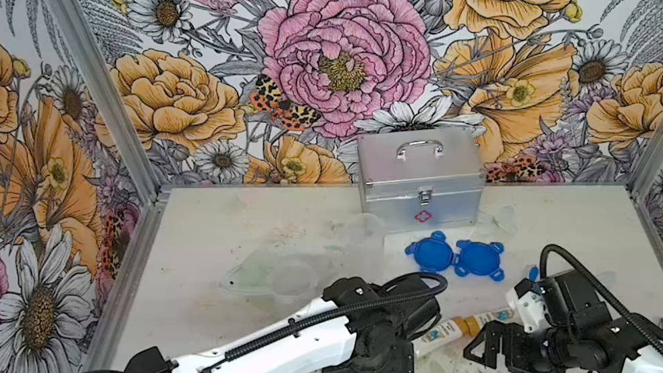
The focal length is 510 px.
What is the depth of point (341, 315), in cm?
54.6
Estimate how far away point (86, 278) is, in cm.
101.3
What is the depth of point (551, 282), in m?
0.674
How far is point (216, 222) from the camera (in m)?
1.183
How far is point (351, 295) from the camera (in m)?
0.573
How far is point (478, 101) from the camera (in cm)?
109.3
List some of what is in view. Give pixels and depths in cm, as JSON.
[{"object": "blue lid", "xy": [476, 257], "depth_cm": 110.2}]
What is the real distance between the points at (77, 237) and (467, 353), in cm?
75.1
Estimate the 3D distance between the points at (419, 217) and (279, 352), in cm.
66.6
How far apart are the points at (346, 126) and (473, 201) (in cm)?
32.7
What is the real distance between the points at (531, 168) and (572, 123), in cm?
14.6
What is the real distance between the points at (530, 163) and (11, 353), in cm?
109.7
